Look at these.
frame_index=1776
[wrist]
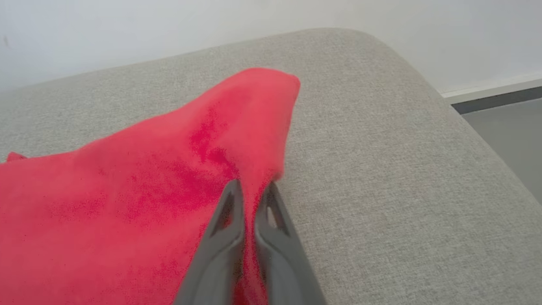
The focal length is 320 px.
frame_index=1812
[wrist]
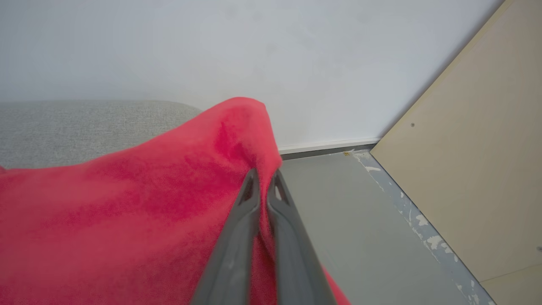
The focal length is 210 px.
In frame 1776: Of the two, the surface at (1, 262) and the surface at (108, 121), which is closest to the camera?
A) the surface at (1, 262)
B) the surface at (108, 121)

A

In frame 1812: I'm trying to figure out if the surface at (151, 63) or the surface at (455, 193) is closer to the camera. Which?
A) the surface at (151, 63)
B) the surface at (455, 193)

A

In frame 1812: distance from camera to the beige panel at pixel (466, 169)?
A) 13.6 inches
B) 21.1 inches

B

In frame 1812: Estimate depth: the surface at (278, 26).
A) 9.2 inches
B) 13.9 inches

B

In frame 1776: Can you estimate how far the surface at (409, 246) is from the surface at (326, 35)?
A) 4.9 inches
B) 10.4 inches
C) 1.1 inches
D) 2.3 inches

B

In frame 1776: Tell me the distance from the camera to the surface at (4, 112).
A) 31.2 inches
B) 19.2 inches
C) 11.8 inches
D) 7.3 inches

C

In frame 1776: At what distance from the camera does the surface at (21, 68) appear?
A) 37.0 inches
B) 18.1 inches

B

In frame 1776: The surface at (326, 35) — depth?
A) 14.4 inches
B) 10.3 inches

A

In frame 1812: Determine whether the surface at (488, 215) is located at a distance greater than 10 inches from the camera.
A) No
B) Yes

B

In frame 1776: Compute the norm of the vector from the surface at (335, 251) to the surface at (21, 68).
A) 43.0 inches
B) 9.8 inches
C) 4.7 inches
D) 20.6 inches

D

